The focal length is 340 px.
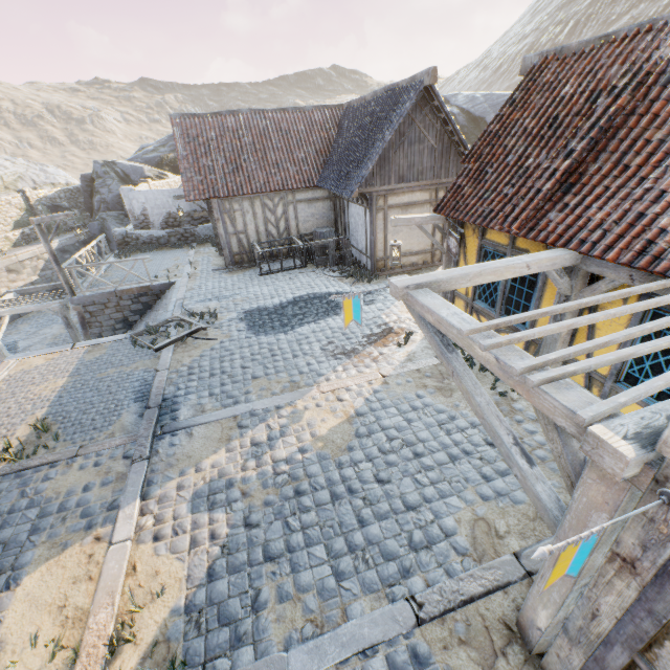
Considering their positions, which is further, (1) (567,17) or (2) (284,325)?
(1) (567,17)

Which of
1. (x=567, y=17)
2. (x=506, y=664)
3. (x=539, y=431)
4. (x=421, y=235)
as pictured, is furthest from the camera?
(x=567, y=17)

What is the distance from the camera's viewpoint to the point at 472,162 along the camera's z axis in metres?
7.38

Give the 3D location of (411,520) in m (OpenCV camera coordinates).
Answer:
(1.05, 2.54, 4.57)

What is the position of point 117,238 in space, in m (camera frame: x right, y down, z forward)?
(-12.17, -5.42, 18.77)

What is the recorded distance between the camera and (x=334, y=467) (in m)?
5.42

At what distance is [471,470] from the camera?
204 inches

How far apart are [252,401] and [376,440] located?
8.94 ft

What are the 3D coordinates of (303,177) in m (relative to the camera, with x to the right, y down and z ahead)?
(-1.37, -6.76, 14.37)

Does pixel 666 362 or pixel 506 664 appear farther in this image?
pixel 666 362

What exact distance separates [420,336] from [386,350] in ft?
3.57

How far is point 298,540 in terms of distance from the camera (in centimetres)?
446

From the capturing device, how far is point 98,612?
3861mm

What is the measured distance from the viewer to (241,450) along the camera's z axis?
231 inches

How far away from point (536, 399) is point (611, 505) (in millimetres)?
762

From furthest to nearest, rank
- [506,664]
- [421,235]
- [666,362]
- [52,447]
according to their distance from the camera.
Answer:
[421,235], [52,447], [666,362], [506,664]

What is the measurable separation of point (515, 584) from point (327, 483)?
263cm

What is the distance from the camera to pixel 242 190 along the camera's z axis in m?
13.7

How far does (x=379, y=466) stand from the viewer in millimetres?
5371

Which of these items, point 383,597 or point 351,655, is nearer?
point 351,655

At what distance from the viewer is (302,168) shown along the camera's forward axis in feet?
47.4

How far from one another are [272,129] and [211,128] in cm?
257

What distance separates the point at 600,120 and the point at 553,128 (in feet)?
3.00
